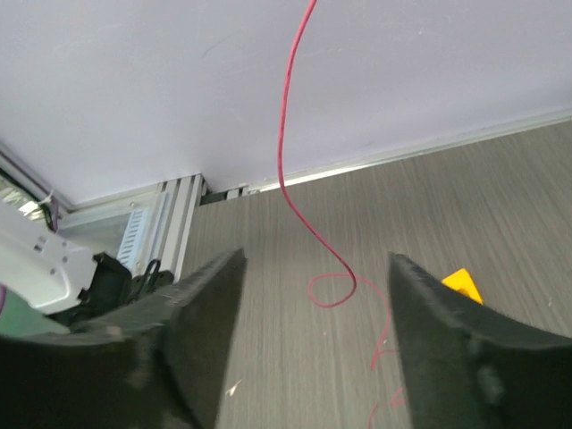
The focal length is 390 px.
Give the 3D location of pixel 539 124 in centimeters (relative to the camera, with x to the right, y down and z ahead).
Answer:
(39.8, -14.2, 57.0)

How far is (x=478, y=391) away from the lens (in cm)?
6.4

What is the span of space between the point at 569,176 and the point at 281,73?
0.435 meters

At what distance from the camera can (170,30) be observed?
0.544m

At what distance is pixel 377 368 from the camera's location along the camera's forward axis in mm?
421

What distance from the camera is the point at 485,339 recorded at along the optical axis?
0.064m

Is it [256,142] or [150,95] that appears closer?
[150,95]

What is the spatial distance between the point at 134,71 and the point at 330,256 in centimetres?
39.6

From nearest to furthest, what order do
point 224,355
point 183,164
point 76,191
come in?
point 224,355 < point 183,164 < point 76,191

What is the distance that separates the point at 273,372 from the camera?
1.506ft

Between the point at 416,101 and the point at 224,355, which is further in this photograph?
the point at 416,101

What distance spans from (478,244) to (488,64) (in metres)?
0.290

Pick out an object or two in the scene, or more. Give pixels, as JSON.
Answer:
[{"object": "red cable", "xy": [281, 134]}]

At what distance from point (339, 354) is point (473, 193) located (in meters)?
0.290

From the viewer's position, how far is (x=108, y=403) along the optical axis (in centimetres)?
6.3

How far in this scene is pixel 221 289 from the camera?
0.403ft

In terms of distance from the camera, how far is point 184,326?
3.59 inches

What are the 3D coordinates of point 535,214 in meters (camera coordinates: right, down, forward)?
(0.324, -0.001, 0.471)
